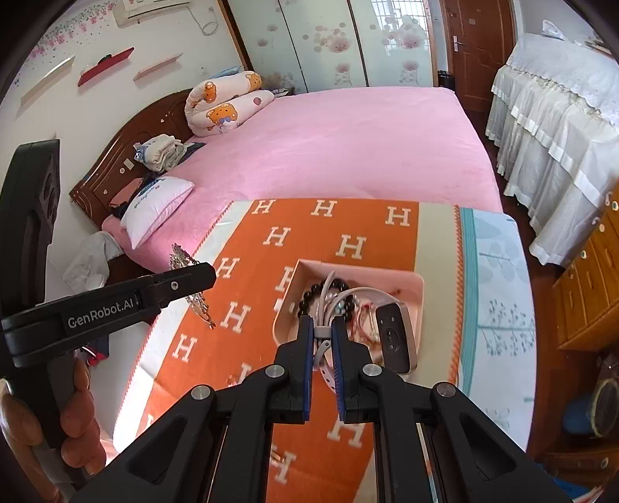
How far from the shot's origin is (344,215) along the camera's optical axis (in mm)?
456

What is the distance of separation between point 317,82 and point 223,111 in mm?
1349

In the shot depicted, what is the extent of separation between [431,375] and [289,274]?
10.51 inches

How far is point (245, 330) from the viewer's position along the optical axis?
35.1 cm

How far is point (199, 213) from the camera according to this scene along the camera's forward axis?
0.880 m

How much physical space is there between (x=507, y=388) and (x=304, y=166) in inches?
35.03

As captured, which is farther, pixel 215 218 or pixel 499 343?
pixel 215 218

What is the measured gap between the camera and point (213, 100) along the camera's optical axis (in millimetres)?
1473

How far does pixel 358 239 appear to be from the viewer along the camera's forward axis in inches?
16.05

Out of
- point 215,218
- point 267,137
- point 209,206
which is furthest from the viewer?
point 267,137

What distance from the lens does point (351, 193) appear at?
0.694 meters

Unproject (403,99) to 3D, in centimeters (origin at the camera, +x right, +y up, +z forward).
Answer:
(57.4, 97.4, 120.7)

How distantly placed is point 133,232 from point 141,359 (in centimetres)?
71.7

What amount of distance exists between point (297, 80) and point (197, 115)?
1378mm

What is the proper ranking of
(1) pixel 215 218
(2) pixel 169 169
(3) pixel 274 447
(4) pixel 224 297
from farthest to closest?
(2) pixel 169 169 > (1) pixel 215 218 > (4) pixel 224 297 > (3) pixel 274 447

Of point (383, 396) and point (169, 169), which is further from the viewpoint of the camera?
point (169, 169)

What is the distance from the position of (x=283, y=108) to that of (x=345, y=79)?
3.707 ft

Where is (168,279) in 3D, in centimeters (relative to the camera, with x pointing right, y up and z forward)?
(-7.8, -1.4, 11.4)

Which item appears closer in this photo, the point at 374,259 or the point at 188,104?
the point at 374,259

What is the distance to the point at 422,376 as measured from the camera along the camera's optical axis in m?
0.241

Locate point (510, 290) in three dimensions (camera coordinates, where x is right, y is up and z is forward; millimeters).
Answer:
(307, -54, 268)

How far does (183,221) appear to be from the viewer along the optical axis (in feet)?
2.888

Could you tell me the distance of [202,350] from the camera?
13.64 inches
